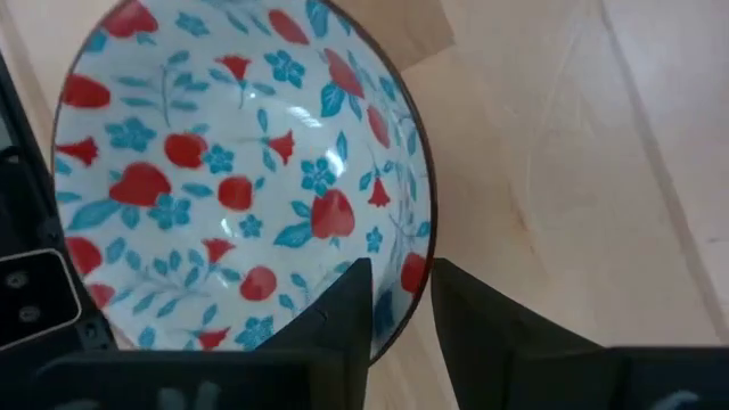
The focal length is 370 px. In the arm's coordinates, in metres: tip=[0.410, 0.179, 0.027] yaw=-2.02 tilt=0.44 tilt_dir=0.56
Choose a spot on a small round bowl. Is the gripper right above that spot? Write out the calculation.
Small round bowl: at (244, 164)
Spot straight below the gripper: (400, 270)
Offset right in the picture ≈ -0.069 m
Offset up in the picture ≈ 0.031 m
Picture right, in the arm's axes = (cos(yaw), sin(yaw)) = (cos(-2.02), sin(-2.02)) = (-0.434, -0.901)
Picture up, in the arm's axes = (-sin(yaw), cos(yaw)) = (0.901, -0.434)
Move = offset right × picture right + offset up × picture up = -0.069 × (-0.434, -0.901) + 0.031 × (0.901, -0.434) = (0.058, 0.049) m
Goal = tip + move = (0.410, 0.179) + (0.058, 0.049) = (0.468, 0.228) m
Length of the move = √(0.058² + 0.049²) = 0.076 m
Lined up (within 0.02 m)? 0.076 ≥ 0.02, so no
